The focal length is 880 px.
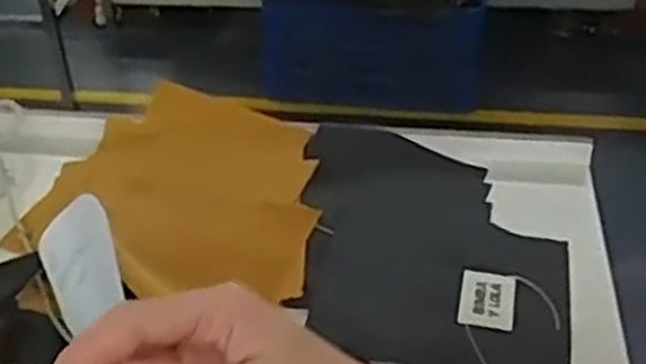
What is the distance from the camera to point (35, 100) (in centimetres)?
248.4

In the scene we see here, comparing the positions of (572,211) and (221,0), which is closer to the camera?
(572,211)

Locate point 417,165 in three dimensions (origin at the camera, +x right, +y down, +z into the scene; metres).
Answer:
(0.077, -0.014, 0.721)

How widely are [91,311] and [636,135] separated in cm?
234.8

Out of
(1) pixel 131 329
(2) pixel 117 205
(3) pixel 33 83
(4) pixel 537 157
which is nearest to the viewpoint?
(1) pixel 131 329

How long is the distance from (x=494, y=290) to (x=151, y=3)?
242.1 centimetres

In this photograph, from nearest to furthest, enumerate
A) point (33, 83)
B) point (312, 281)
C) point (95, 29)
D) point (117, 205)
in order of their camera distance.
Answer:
point (312, 281) < point (117, 205) < point (33, 83) < point (95, 29)

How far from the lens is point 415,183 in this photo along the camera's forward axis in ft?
2.306

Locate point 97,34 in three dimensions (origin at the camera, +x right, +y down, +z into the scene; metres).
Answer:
(-0.705, -0.462, 2.732)

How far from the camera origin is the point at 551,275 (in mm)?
605

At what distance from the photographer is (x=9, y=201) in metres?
0.670

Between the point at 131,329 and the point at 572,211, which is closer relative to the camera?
the point at 131,329

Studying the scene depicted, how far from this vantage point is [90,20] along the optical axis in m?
2.726

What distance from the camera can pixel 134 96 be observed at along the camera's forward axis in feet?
8.892

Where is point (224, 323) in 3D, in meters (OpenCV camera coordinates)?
(-0.039, 0.056, 0.345)

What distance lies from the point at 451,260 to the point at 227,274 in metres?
0.156

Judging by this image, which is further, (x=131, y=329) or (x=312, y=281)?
(x=312, y=281)

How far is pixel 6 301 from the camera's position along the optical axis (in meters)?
0.592

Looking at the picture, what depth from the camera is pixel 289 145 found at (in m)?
0.707

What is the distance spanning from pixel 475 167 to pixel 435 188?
4.9cm

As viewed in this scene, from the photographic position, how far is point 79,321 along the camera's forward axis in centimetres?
53.9

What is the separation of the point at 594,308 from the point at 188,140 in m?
0.442

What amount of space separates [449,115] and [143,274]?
2.431 metres
